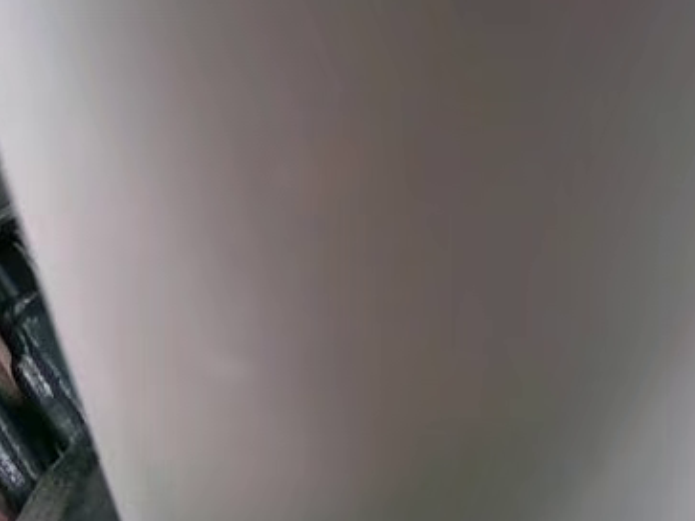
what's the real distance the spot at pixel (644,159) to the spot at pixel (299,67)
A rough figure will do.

21 mm

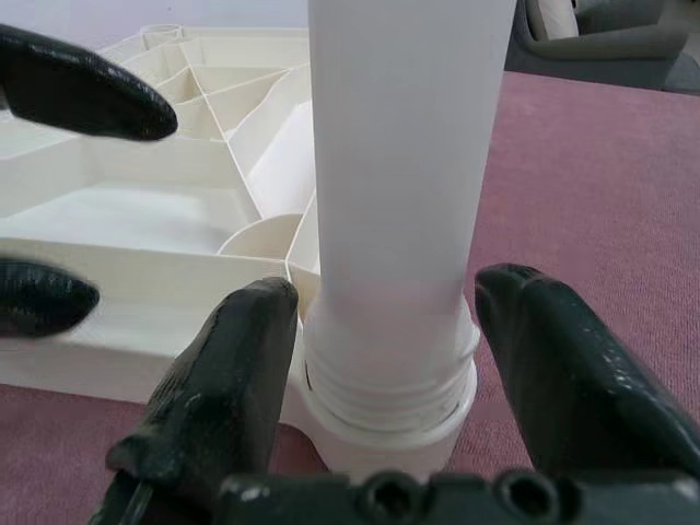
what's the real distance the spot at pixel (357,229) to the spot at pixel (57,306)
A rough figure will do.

99 mm

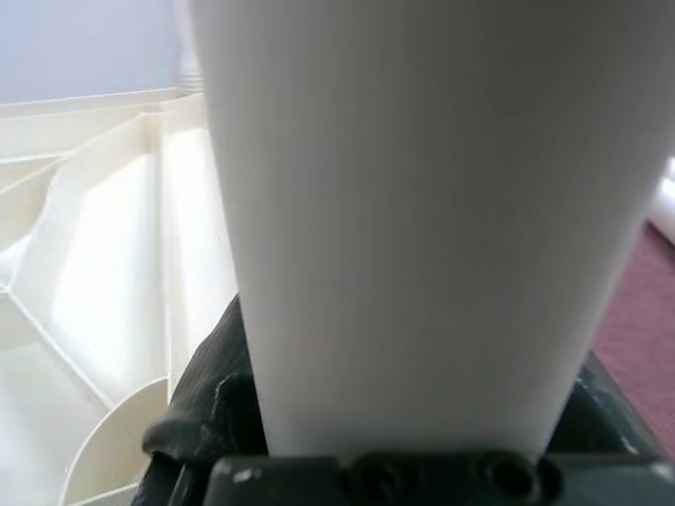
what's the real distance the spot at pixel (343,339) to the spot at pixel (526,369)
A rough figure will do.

28 mm

